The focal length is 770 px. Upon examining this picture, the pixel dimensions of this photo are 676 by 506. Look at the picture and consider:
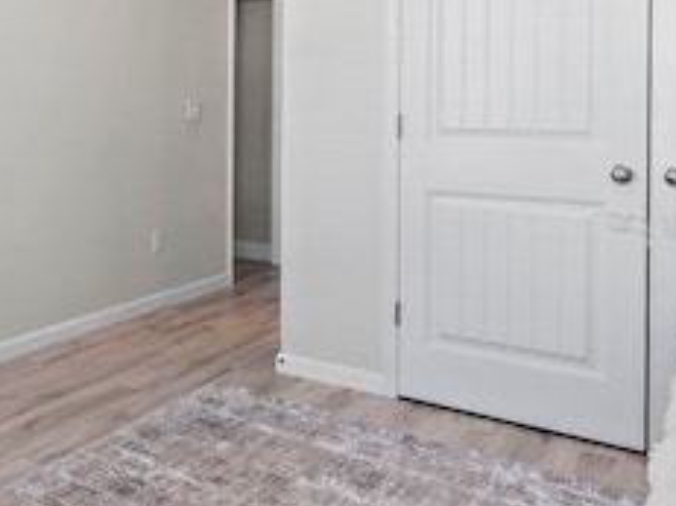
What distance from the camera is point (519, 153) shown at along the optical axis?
2.90m

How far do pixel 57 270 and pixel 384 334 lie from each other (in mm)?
1480

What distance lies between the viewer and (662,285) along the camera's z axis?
111 inches

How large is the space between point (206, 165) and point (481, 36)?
2.05 metres

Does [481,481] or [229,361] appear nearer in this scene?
[481,481]

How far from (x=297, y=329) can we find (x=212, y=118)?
5.56 ft

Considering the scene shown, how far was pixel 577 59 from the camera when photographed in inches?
110

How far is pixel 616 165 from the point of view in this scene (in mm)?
2804

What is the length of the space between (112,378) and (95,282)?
0.76m

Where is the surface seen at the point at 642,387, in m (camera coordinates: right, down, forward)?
(0.90, 0.39, 2.87)

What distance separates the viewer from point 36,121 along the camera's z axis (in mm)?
3185

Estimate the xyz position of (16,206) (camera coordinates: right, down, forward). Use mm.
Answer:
(-1404, -196, 3138)

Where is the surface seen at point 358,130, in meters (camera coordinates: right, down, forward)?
(0.05, -0.49, 3.09)

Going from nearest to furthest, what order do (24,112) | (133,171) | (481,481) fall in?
(481,481) → (24,112) → (133,171)

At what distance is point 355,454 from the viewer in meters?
2.61

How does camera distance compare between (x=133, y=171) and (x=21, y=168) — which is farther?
(x=133, y=171)

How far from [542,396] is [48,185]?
2.12 metres

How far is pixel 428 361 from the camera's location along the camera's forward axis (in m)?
3.12

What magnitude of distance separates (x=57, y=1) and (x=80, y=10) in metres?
0.16

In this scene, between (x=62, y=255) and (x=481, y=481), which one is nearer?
(x=481, y=481)

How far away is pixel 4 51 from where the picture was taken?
296cm

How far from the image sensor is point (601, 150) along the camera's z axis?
2813 mm

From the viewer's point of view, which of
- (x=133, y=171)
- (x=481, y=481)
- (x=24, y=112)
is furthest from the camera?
(x=133, y=171)
